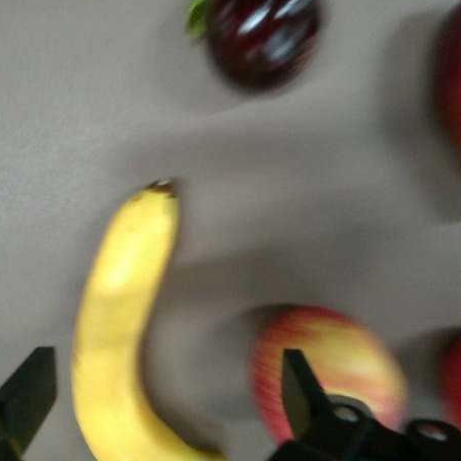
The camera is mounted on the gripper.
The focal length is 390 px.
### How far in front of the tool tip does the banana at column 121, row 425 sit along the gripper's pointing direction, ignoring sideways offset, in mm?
It's 46 mm.

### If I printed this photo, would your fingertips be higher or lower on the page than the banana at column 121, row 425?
In the photo, the fingertips appear higher than the banana at column 121, row 425.

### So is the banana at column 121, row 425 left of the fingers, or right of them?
Left, as far as I can tell.

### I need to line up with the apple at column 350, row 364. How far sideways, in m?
Maybe 0.085 m to the right.

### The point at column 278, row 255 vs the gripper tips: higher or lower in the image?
The point at column 278, row 255 is higher in the image.

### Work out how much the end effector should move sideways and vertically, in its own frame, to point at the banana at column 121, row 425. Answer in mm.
The gripper should go 29 mm to the left and 54 mm down.

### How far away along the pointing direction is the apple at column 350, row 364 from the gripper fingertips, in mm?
Roughly 20 mm.

